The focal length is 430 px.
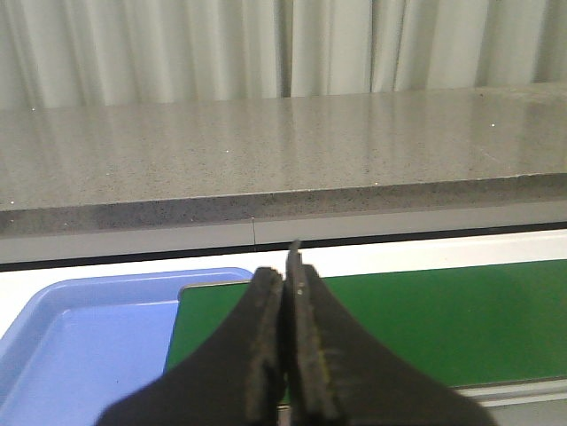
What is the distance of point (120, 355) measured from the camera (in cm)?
46.2

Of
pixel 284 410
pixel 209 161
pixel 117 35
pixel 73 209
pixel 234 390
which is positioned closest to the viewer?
pixel 234 390

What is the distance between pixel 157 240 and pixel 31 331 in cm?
19.3

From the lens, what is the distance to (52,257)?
2.044 ft

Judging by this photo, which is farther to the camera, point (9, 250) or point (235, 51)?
point (235, 51)

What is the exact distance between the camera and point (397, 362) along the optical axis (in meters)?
0.07

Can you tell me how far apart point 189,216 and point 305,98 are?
666 millimetres

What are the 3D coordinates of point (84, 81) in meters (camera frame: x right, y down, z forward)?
(-0.531, -0.298, 1.165)

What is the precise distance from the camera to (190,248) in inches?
25.09

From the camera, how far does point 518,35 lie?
1.21 meters

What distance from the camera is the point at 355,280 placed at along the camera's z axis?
45.1 cm

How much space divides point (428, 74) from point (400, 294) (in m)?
0.98

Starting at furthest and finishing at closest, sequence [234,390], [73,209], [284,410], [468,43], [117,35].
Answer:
[468,43] → [117,35] → [73,209] → [284,410] → [234,390]

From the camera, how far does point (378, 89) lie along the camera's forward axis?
1213 millimetres

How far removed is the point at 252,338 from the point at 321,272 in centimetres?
51.1

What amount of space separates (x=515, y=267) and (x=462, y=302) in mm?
85

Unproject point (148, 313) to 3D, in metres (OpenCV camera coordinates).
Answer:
(-0.162, 0.143, 0.521)

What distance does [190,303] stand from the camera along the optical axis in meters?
0.43

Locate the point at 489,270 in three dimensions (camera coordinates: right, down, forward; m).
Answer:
(0.212, 0.079, 0.452)

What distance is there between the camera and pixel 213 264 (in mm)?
613

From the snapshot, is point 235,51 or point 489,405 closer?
point 489,405

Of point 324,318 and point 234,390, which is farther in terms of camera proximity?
point 324,318

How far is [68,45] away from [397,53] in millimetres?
861
